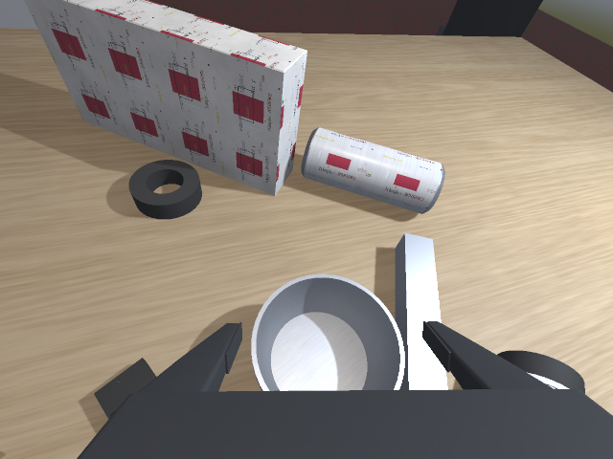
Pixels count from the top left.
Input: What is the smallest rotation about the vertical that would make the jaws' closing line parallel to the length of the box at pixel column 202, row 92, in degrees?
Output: About 22°.
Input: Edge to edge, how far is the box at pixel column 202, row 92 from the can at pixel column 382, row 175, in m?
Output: About 0.013 meters.
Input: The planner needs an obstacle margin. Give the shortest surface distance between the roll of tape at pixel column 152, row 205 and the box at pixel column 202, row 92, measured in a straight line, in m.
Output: About 0.018 meters.
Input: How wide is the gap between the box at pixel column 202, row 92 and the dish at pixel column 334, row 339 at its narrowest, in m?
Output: About 0.115 meters.
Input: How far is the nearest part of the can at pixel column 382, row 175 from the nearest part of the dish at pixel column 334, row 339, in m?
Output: About 0.115 meters.
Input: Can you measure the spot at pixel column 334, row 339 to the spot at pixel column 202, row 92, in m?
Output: About 0.222 meters.
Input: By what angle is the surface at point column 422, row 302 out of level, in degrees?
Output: About 0°.
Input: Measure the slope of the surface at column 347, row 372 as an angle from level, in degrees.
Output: About 0°.
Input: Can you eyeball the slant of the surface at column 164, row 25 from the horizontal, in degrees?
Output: About 0°.
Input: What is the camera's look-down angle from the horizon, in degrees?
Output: About 51°.
